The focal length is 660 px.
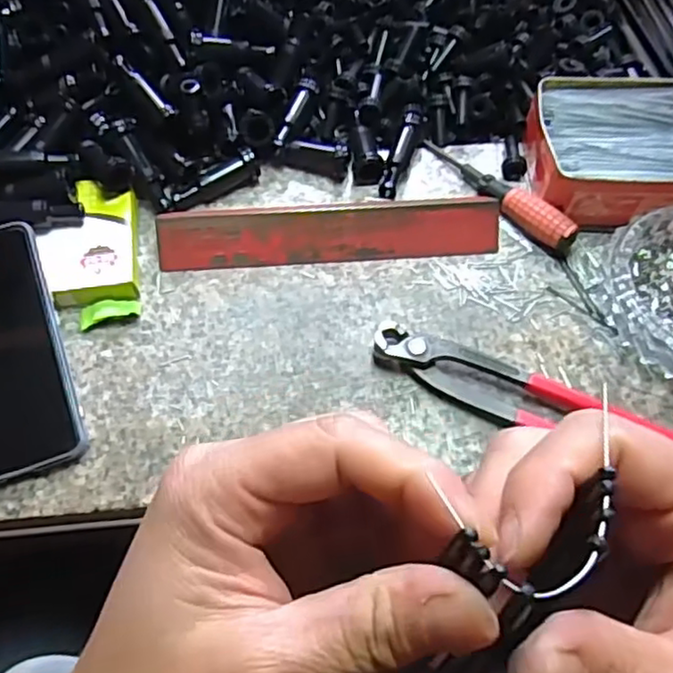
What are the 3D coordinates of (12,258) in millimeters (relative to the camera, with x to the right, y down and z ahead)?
(-203, -49, 405)

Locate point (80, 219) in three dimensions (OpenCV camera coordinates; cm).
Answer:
(-17.4, -7.9, 44.0)

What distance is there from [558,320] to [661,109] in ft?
0.61

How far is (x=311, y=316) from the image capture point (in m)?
0.43

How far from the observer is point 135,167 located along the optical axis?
0.45m

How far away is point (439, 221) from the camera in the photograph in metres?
0.45

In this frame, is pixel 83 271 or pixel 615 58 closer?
pixel 83 271

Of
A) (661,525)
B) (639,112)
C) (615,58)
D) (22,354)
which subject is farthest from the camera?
(615,58)

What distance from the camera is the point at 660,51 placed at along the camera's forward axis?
55.5 cm

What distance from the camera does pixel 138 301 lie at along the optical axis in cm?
43.0

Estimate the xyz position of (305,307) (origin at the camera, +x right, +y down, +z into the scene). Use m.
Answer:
(-0.021, -0.020, 0.437)

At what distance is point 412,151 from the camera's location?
494 mm

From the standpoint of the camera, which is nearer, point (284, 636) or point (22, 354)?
point (284, 636)

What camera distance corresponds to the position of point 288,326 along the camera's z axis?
0.43m

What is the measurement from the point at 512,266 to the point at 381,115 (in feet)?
0.52

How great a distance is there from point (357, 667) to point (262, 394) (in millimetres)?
269

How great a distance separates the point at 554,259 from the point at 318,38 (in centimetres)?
24.9

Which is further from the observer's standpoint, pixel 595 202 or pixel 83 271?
pixel 595 202

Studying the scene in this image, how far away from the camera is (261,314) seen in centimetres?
43.3

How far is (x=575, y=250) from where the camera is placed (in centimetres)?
46.4

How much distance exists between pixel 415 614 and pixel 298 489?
37 mm

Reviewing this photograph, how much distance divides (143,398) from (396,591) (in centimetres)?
28.6

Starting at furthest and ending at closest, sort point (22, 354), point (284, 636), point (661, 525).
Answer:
point (22, 354)
point (661, 525)
point (284, 636)
